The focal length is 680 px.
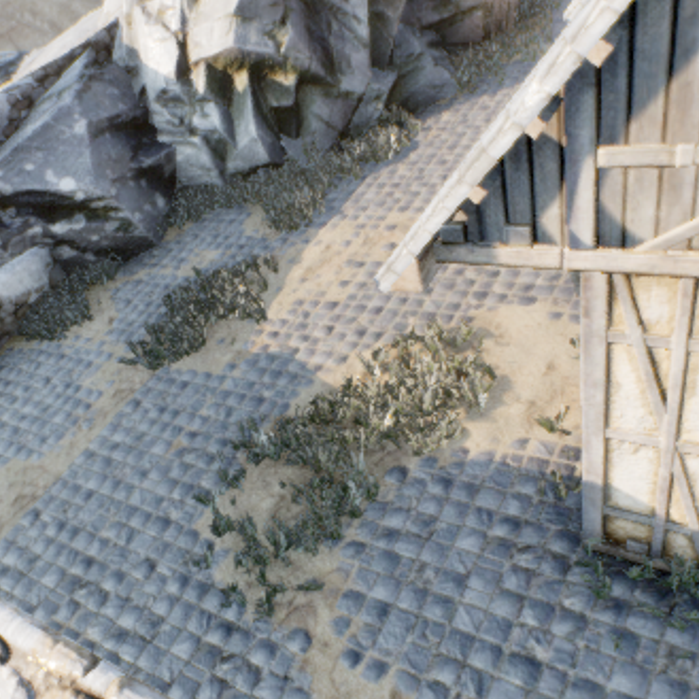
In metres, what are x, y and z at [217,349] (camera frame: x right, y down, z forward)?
(-1.92, 0.03, 9.57)

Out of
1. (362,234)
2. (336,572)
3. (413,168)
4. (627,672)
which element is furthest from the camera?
(413,168)

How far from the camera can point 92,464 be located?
8277mm

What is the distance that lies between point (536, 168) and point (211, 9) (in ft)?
36.1

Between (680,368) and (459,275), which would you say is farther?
(459,275)

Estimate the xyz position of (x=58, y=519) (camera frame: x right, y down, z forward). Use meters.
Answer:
(-3.51, 2.05, 7.65)

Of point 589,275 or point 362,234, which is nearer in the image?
point 589,275

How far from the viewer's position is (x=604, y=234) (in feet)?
12.8

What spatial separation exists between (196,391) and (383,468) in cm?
305

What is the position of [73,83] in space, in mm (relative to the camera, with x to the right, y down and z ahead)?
(-5109, -4811, 12398)

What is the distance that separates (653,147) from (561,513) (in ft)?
12.4

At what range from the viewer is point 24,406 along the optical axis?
962 cm

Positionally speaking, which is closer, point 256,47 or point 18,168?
point 18,168

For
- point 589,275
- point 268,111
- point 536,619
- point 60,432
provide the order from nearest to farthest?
point 589,275 → point 536,619 → point 60,432 → point 268,111

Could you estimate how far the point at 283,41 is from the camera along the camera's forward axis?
12.8 meters

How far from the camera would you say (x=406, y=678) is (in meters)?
5.40

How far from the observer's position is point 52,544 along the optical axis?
735 centimetres

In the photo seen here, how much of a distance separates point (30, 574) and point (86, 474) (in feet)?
4.76

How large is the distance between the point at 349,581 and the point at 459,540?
109 centimetres

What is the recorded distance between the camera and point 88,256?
12118 millimetres

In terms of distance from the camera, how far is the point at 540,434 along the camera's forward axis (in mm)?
7104

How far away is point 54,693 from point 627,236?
11.8 feet

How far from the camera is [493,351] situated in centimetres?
823
